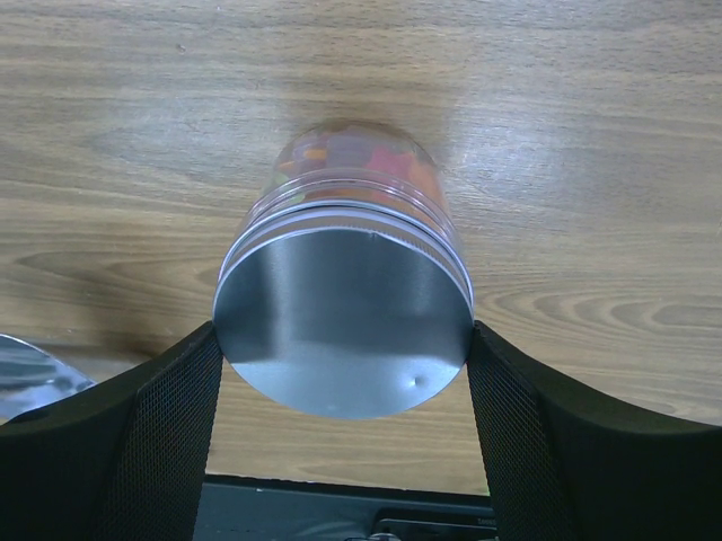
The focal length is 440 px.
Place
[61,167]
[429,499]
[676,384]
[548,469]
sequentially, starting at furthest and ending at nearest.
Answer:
[429,499], [676,384], [61,167], [548,469]

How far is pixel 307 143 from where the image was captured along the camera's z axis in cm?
16.9

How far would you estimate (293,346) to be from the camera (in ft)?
0.44

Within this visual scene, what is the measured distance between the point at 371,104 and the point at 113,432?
142mm

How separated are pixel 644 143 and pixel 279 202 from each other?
154 mm

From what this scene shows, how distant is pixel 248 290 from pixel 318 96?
89 mm

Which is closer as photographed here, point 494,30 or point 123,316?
point 494,30

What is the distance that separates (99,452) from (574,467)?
0.08 m

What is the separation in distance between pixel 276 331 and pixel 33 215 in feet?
0.51

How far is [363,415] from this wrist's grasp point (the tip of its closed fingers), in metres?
0.03

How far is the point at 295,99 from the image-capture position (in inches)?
6.82

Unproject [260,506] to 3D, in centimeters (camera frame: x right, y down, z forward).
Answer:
(-8.3, 18.8, 35.2)

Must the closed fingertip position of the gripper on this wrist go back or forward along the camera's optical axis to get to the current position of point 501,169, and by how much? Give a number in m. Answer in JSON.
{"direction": "forward", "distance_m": 0.040}

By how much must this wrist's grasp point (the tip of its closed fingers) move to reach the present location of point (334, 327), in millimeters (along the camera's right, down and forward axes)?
(-3, -4, -19)

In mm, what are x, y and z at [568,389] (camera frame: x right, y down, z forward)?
(40, 23, 87)

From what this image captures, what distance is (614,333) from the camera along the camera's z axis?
242 mm

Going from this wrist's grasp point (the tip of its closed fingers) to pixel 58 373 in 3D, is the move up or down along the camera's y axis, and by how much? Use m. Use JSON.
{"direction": "down", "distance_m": 0.024}

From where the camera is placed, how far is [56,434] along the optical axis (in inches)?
2.61

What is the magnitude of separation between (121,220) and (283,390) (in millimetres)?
122

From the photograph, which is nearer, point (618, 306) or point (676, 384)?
point (618, 306)

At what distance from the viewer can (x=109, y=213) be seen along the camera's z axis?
0.20 meters

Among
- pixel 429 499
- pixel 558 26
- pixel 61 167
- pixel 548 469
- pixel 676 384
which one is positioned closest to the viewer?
pixel 548 469

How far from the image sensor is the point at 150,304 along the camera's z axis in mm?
235

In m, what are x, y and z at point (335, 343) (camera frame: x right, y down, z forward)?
(-0.009, 0.021, 0.134)

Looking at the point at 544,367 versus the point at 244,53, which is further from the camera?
the point at 244,53

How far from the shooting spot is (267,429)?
0.30 meters

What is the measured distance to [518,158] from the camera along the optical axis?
7.31 inches
